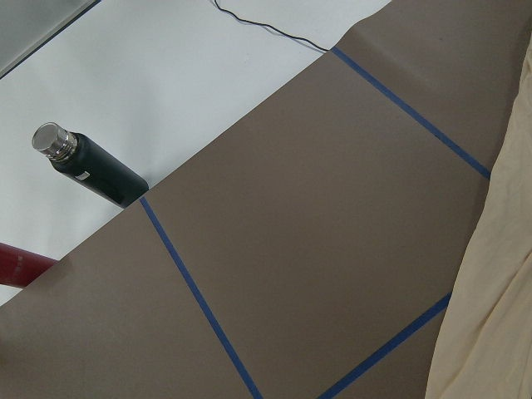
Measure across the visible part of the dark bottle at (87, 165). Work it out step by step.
Actual span: about 6.8 cm
Endpoints: (77, 182), (100, 147)
Apparent span = sqrt((100 - 77)^2 + (182 - 147)^2) = 42 px
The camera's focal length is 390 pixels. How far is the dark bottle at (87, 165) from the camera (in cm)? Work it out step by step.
Distance from the camera = focal length * actual span / apparent span = 390 * 6.8 / 42 = 63.1 cm
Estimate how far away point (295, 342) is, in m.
0.49
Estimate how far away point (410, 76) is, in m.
0.58
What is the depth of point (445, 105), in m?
0.55
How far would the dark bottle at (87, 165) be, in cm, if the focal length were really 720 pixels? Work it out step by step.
Distance from the camera = focal length * actual span / apparent span = 720 * 6.8 / 42 = 116.6 cm
